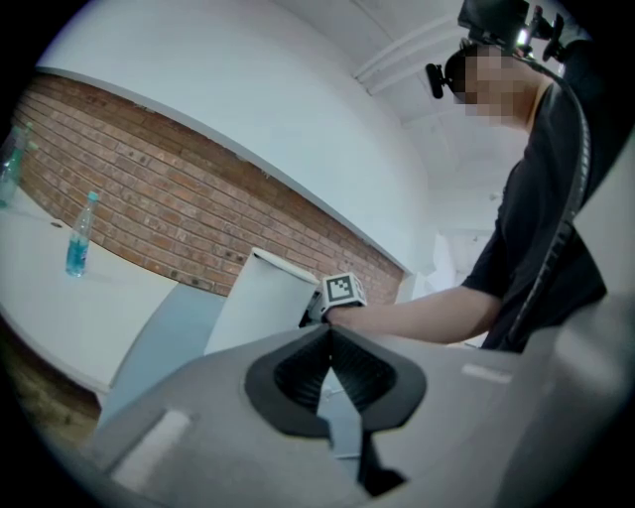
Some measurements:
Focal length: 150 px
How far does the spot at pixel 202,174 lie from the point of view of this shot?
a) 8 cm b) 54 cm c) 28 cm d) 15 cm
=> b) 54 cm
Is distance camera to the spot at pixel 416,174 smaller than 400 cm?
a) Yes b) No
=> a) Yes
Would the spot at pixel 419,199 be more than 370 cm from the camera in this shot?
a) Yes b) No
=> b) No
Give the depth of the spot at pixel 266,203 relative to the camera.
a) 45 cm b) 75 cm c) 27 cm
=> b) 75 cm
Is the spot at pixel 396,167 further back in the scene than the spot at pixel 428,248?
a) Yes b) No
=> b) No
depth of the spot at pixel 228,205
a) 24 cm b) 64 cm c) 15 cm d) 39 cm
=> b) 64 cm
